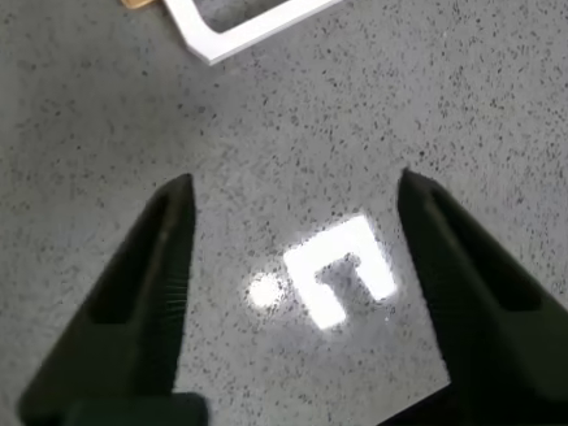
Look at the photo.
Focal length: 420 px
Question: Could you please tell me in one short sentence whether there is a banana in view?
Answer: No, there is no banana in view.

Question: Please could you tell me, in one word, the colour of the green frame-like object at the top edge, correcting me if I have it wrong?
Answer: White

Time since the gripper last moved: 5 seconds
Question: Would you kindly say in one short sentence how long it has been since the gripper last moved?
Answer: It has been 5 seconds since the gripper last moved.

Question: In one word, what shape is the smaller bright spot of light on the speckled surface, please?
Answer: Round

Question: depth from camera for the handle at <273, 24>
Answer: Close to 9.5 inches.

